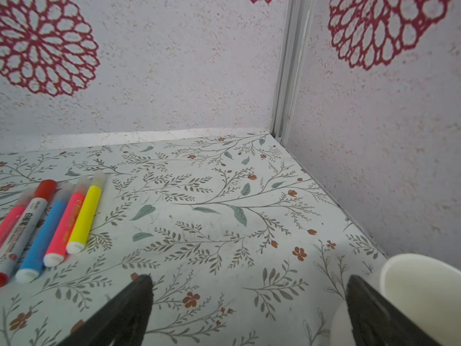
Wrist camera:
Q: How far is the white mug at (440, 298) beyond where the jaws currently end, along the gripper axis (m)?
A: 0.027 meters
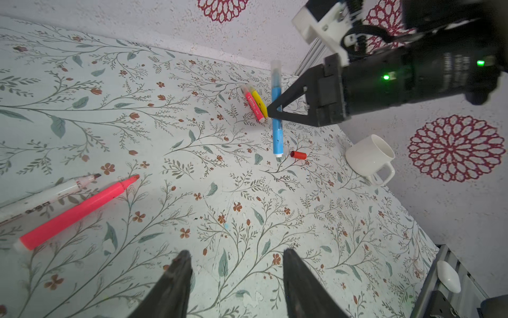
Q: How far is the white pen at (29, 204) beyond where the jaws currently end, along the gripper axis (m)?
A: 0.085 meters
